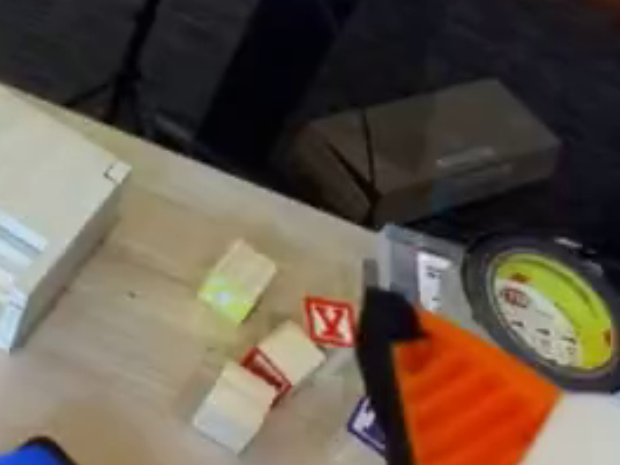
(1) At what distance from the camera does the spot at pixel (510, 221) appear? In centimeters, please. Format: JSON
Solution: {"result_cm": 216.1}
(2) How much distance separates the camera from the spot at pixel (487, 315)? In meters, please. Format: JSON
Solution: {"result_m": 0.496}
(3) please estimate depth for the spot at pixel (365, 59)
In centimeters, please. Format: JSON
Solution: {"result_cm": 234.9}
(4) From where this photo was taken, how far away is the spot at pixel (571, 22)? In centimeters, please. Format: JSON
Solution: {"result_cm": 292.4}
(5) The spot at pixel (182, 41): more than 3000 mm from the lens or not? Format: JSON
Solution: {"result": false}
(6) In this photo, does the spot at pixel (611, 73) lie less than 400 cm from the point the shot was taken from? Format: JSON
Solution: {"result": true}
